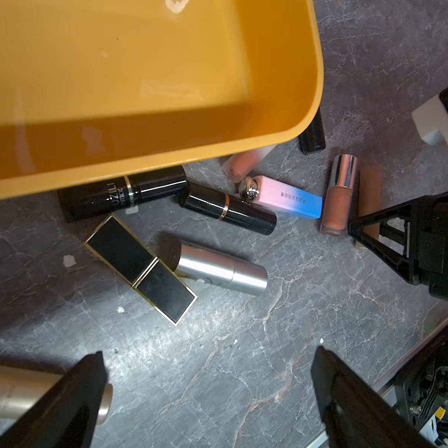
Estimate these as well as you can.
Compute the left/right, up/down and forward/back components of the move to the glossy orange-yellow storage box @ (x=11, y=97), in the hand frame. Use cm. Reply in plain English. Travel 11.0cm to the left, 8.3cm up and 9.2cm forward.
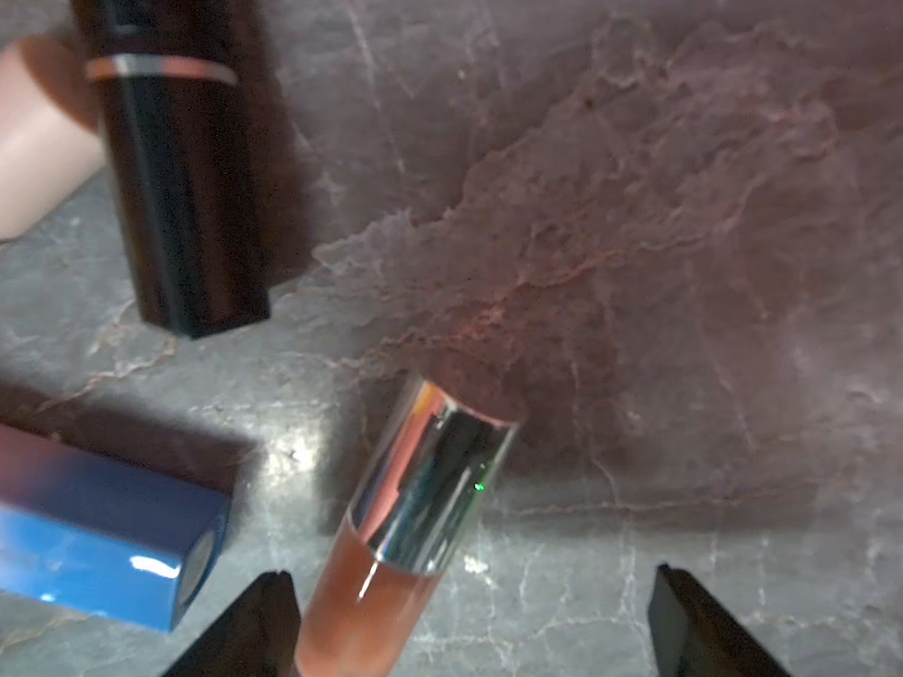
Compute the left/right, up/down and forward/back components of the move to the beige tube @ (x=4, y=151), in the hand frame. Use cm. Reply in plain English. Travel 7.2cm to the left, 7.7cm up and 1.4cm forward.
